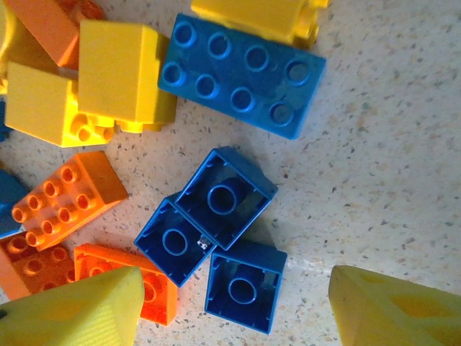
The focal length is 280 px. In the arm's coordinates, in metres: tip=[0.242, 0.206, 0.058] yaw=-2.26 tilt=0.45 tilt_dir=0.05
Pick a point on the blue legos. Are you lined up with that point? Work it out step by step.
Blue legos: at (223, 194)
Going straight down, the gripper lands at: (266, 233)
Offset right in the image ≈ -0.016 m
Offset up in the image ≈ 0.022 m
Image right, in the arm's axes = (cos(yaw), sin(yaw)) = (cos(-2.26), sin(-2.26)) = (-0.636, -0.772)
Image up, in the arm's axes = (-sin(yaw), cos(yaw)) = (0.772, -0.636)
Move = offset right × image right + offset up × image up = -0.016 × (-0.636, -0.772) + 0.022 × (0.772, -0.636) = (0.027, -0.002) m
New position = tip + move = (0.242, 0.206) + (0.027, -0.002) = (0.269, 0.204) m
Distance to move = √(0.027² + (-0.002)²) = 0.027 m
Lined up (within 0.02 m)? 0.027 ≥ 0.02, so no
